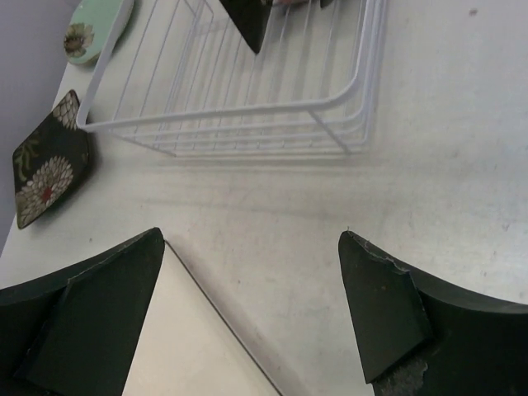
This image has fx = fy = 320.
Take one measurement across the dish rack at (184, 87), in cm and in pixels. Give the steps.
True span ~ 31.2 cm
Opposite edges: (91, 77), (376, 77)
Span in pixels = 376 - 91 = 285 px
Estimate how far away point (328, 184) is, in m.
0.315
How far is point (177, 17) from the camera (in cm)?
51.0
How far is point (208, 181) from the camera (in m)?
0.391
